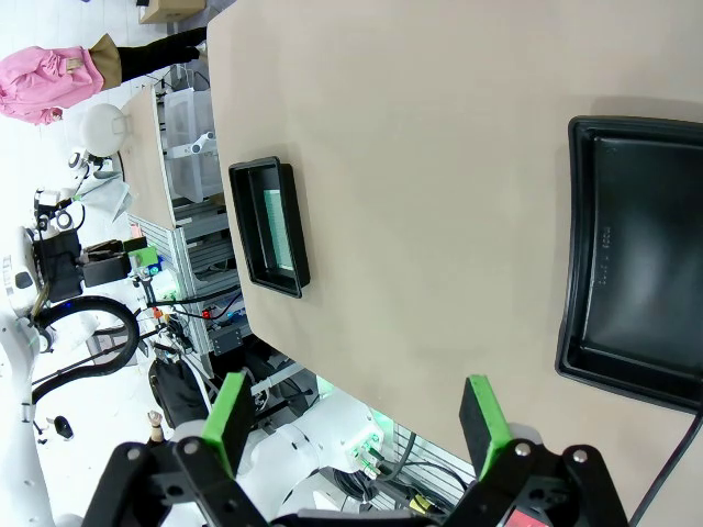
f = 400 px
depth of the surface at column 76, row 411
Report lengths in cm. 213.9 cm or so.
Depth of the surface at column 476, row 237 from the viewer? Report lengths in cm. Maybe 33.0 cm.
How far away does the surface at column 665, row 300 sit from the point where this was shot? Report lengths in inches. Close to 8.6 in.
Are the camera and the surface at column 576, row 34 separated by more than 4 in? Yes.
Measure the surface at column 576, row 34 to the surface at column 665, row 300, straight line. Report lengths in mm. Approximately 199 mm.
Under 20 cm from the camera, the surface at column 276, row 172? No.
